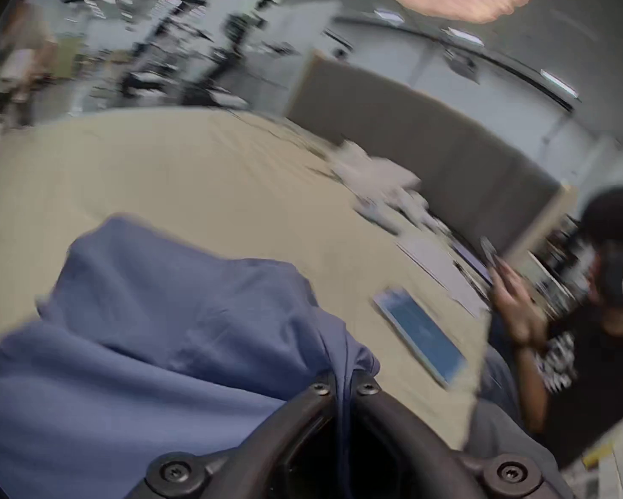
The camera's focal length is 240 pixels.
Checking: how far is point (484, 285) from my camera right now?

It's roughly 46.5 cm from the lens.

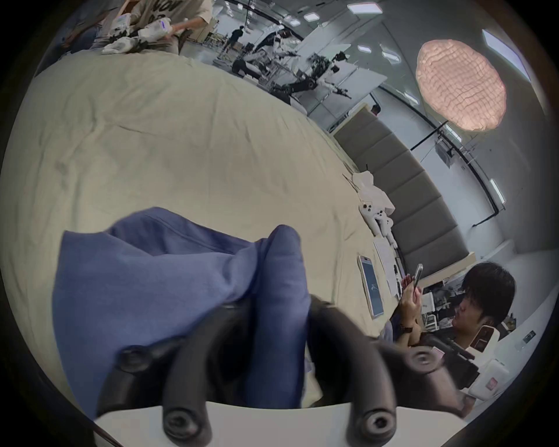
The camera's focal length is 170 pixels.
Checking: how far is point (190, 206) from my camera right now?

It's roughly 15.9 cm from the lens.

